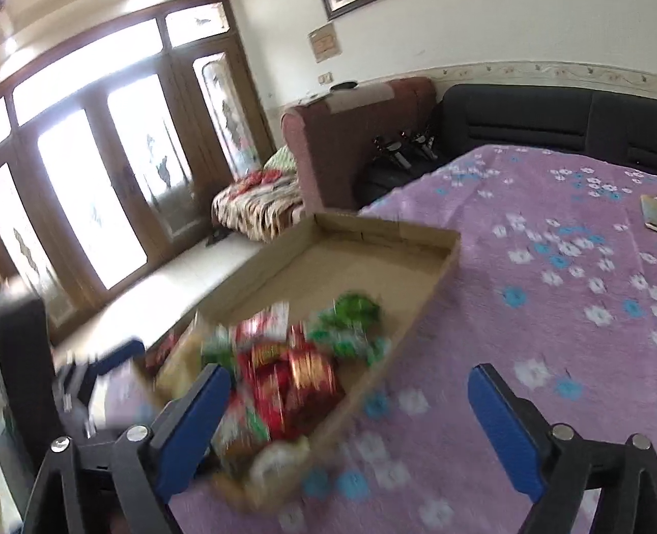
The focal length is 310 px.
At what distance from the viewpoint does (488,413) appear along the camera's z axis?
0.085 m

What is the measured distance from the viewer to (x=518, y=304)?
24.4cm

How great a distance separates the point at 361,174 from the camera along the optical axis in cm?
145.8

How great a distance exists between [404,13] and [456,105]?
2.603ft

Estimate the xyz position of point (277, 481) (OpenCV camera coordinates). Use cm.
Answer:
(-3.3, 12.9, 15.5)

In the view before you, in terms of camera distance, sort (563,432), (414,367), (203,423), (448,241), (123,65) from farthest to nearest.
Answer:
(123,65) > (448,241) > (414,367) > (203,423) > (563,432)

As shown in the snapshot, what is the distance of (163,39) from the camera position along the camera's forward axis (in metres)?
2.158

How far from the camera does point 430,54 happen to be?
5.026ft

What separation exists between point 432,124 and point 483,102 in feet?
1.091

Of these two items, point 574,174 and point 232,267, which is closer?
point 574,174

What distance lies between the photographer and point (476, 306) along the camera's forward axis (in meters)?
0.261

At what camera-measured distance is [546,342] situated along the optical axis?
0.201 metres

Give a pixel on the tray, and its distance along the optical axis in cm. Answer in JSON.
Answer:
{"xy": [387, 259], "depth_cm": 35.0}

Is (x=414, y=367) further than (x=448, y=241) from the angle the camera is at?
No

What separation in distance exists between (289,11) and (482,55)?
1.813 metres

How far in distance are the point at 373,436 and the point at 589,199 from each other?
1.488 feet

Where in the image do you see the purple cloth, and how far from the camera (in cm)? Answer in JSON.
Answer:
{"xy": [579, 341], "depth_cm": 18.7}

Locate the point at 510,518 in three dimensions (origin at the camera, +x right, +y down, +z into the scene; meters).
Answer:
(0.100, 0.143, 0.110)

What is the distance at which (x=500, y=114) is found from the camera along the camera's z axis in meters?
1.238
